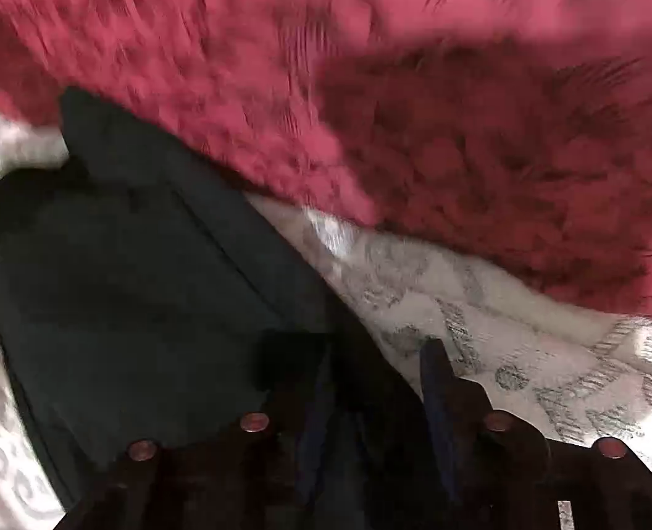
farther from camera: the point at column 191, row 457 or the point at column 594, row 506?
Answer: Comparing the point at column 594, row 506 and the point at column 191, row 457, the more distant object is the point at column 191, row 457.
What is the depth value of the point at column 294, row 456?
Answer: From the look of it, the point at column 294, row 456 is 7.1 cm from the camera.
In this picture, how far from the camera is the point at column 258, row 429?
Answer: From the viewpoint of this photo, the point at column 258, row 429 is 7.7 cm away.
Given 5 cm, is the point at column 493, row 437 nearer the camera than that? (Y/N)
Answer: N
Please give distance of the point at column 191, row 457 from the point at column 258, row 429.
Answer: Between the point at column 191, row 457 and the point at column 258, row 429, the distance is 1.6 cm.
